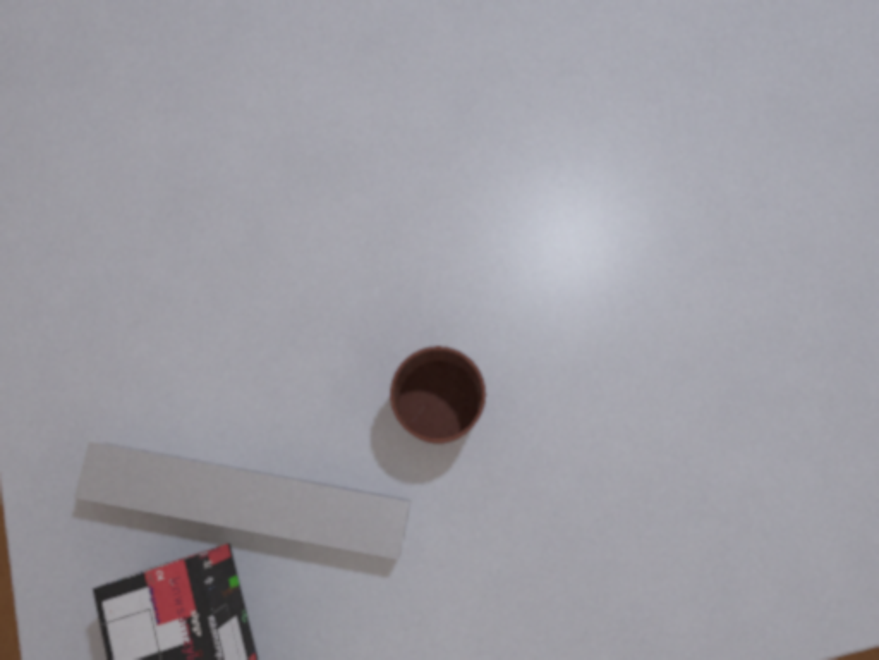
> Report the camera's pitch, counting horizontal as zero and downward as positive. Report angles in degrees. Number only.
79
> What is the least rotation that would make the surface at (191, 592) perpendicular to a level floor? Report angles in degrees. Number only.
90
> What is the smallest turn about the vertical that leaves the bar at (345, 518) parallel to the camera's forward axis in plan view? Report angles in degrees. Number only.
77
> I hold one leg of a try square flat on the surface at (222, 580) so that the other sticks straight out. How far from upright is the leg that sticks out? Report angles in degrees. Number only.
90
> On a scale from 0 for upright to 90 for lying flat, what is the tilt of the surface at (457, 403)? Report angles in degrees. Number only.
90
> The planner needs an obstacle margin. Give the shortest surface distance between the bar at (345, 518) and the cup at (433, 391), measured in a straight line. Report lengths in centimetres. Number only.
3.3
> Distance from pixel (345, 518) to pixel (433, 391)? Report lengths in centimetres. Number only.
8.7
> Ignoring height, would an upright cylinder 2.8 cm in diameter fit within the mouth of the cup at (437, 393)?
Yep.
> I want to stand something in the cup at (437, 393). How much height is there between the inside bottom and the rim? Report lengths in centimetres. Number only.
4.2
